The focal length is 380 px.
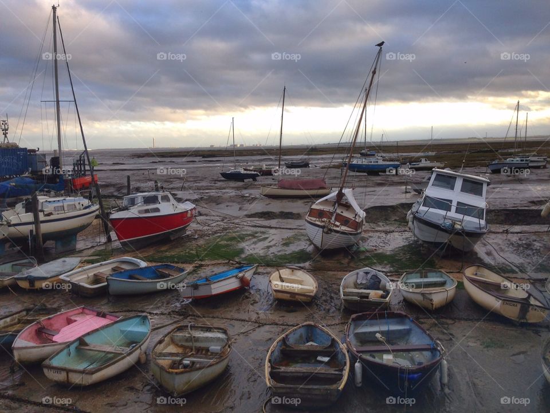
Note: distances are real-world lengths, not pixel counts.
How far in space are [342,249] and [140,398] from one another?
1154 cm

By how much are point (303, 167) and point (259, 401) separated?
200 feet

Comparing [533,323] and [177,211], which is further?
[177,211]

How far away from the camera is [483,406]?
25.5ft

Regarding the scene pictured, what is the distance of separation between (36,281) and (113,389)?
300 inches

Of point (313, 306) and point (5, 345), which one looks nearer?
point (5, 345)

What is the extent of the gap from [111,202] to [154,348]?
27.2 metres

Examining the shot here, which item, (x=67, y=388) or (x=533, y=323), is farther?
(x=533, y=323)

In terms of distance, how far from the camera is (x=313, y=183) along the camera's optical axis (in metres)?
34.7

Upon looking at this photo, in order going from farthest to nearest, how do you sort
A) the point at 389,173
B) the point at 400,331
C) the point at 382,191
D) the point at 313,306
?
1. the point at 389,173
2. the point at 382,191
3. the point at 313,306
4. the point at 400,331

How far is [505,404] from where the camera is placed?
7785 mm

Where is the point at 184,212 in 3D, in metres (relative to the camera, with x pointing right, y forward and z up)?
(-4.93, 20.78, -0.33)

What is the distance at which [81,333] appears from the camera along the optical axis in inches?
396

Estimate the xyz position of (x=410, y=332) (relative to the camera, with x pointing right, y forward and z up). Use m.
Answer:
(3.40, 9.60, -3.17)

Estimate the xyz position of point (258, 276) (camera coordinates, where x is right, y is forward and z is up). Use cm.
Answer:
(-65, 1523, -280)

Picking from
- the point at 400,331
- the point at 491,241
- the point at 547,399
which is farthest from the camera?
the point at 491,241

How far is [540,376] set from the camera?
859cm

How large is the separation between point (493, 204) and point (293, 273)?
20763 mm

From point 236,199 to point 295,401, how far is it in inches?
1106

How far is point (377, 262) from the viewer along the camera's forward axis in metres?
16.4

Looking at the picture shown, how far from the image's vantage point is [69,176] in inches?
1270

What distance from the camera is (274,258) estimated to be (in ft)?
57.1

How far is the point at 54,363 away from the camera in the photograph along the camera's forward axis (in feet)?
28.3
